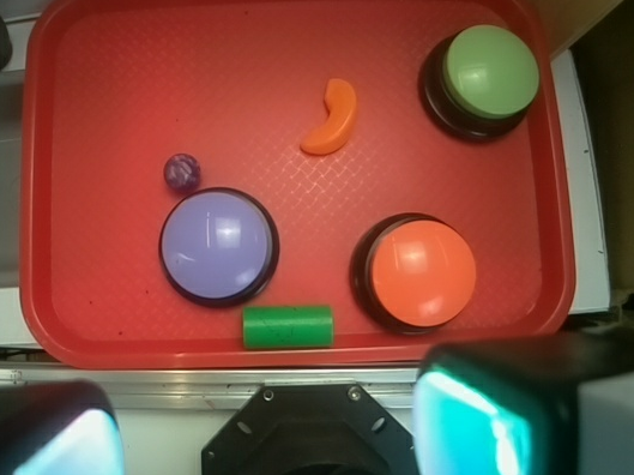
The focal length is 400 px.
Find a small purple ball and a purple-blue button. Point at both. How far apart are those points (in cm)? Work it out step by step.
Small purple ball: pixel (182, 173), depth ≈ 28.3 cm
Purple-blue button: pixel (217, 246), depth ≈ 26.5 cm
Difference across the image ≈ 6.0 cm
Depth difference = 28.3 − 26.5 = 1.8 cm
Distance = √(difference across the image² + depth difference²) = √(6.0² + 1.8²) = 6.3 cm
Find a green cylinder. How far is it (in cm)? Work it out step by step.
Location: (288, 326)
Edge pixels: (242, 327), (333, 327)
Span in pixels = 333 − 242 = 91 px
Actual span ≈ 6.2 cm
Distance from the camera = focal length × actual span / span in pixels = 400 × 6.2 / 91 = 27.3 cm
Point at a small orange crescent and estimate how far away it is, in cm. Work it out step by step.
Location: (333, 120)
Edge pixels: (318, 155), (349, 84)
Span in pixels = √((349 − 318)² + (155 − 84)²) = 77 px
Actual span ≈ 6.0 cm
Distance from the camera = focal length × actual span / span in pixels = 400 × 6.0 / 77 = 31.2 cm
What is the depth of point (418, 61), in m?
0.31
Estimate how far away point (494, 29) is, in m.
0.28
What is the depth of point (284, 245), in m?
0.30
